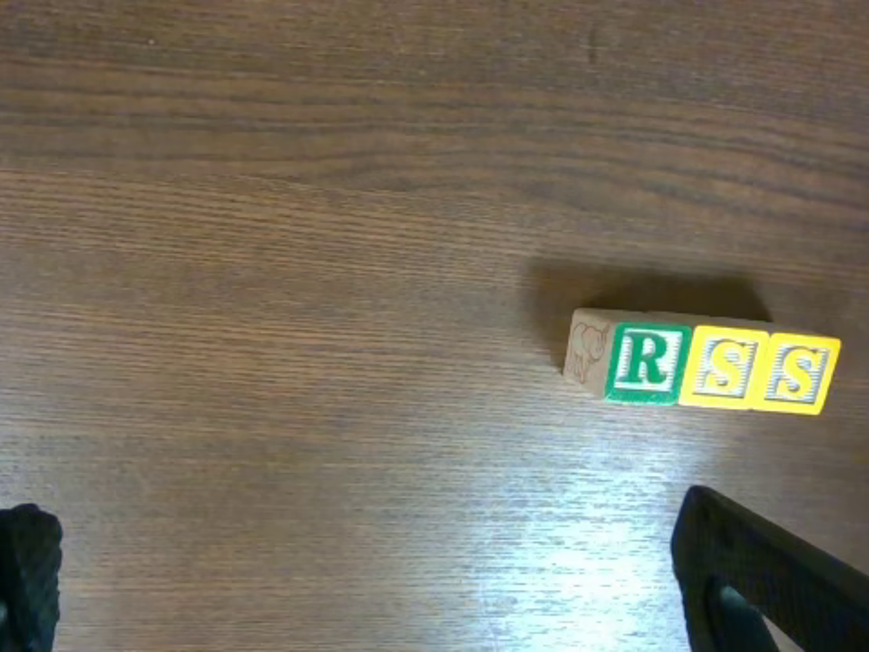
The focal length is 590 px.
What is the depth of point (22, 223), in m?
0.205
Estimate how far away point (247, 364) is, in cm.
22.4
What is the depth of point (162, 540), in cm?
23.5
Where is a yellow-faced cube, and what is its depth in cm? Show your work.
Pixel: (728, 364)
Endpoints: (721, 406), (727, 328)
Span in pixels = √((727 - 721)² + (406 - 328)²) = 78 px
True span ≈ 2.9 cm
Depth = focal length · true span / span in pixels = 590 · 2.9 / 78 = 21.9 cm
